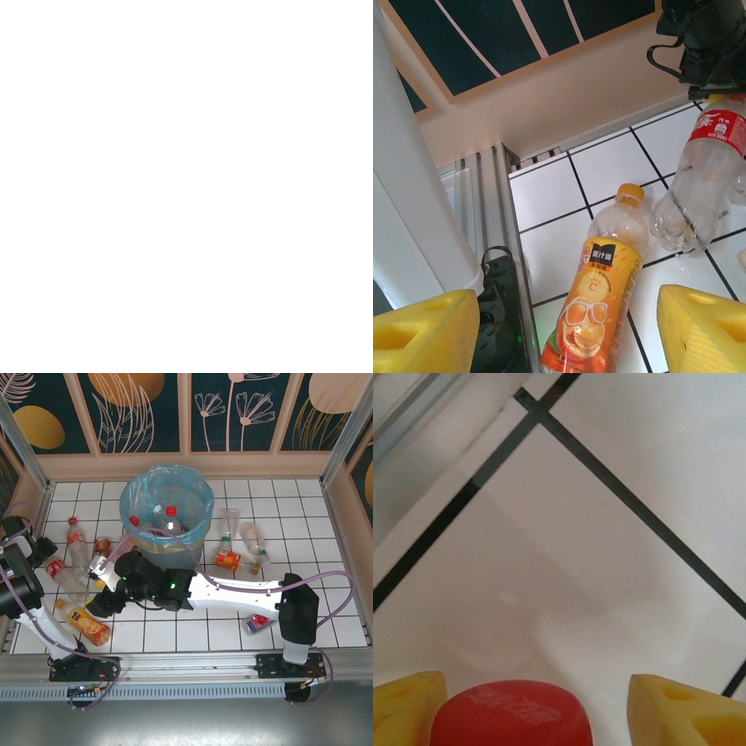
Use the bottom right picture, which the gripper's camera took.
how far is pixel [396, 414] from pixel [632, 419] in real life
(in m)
Approximately 0.064 m
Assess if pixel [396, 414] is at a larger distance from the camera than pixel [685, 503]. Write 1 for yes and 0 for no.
0
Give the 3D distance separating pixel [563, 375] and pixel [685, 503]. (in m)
Approximately 0.051 m
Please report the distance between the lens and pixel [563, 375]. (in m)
Approximately 0.109 m
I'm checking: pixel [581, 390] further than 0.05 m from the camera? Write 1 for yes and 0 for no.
1
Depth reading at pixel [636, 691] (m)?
Approximately 0.089 m
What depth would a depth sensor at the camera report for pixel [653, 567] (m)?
Approximately 0.121 m
